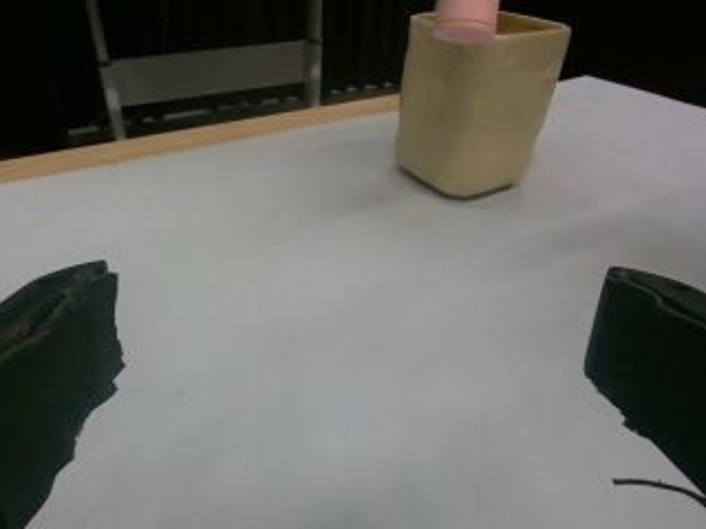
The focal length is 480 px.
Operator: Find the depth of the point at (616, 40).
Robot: 91.2 centimetres.
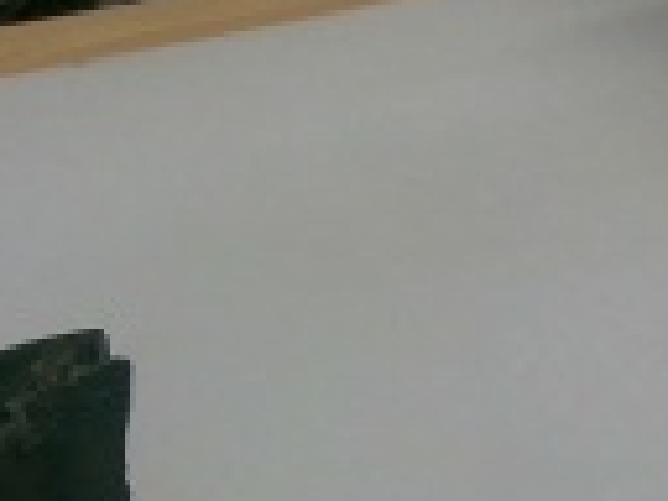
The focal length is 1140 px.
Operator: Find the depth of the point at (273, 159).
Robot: 33.9 centimetres.
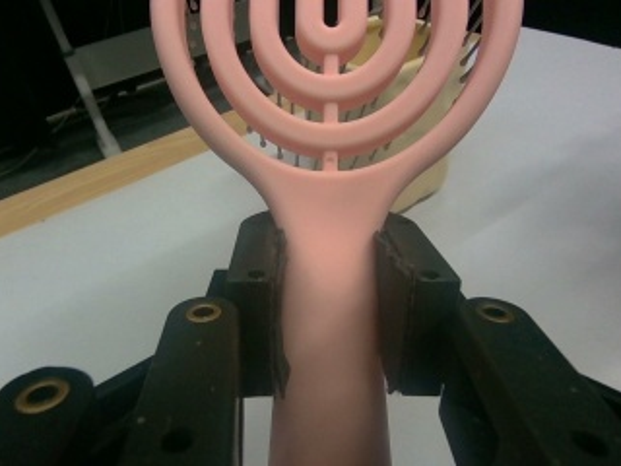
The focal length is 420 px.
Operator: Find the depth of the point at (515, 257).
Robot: 27.3 centimetres.
